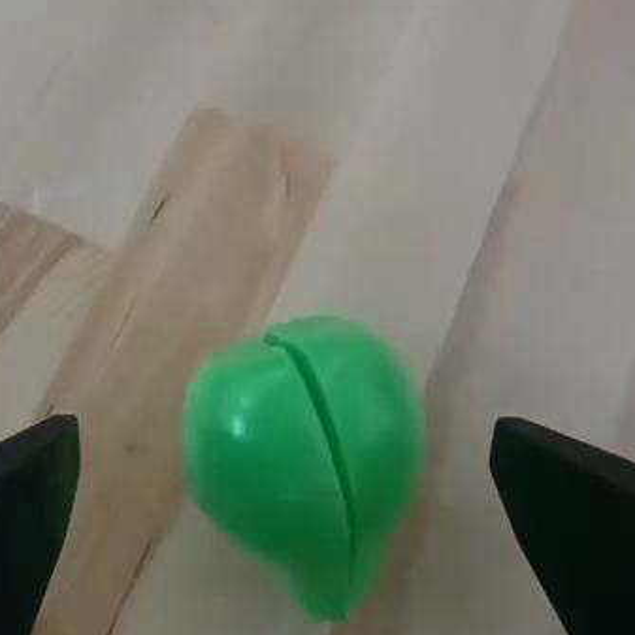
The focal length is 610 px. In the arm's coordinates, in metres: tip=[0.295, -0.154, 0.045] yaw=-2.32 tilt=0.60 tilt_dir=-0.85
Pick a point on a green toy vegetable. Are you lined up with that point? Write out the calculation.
Green toy vegetable: pixel (300, 423)
Where the gripper would land if lowered vertically: (287, 442)
Error right in the image ≈ 0.003 m
Error up in the image ≈ 0.004 m
Image right, in the arm's axes = (cos(yaw), sin(yaw)) = (cos(-2.32), sin(-2.32)) = (-0.681, -0.732)
Image up, in the arm's axes = (-sin(yaw), cos(yaw)) = (0.732, -0.681)
Move = error right · image right + error up · image up = 0.003 · (-0.681, -0.732) + 0.004 · (0.732, -0.681) = (0.001, -0.005) m
New position = tip + move = (0.295, -0.154) + (0.001, -0.005) = (0.296, -0.159) m
Length of the move = √(0.001² + (-0.005)²) = 0.005 m
Lined up (within 0.02 m)? 0.005 < 0.02, so yes
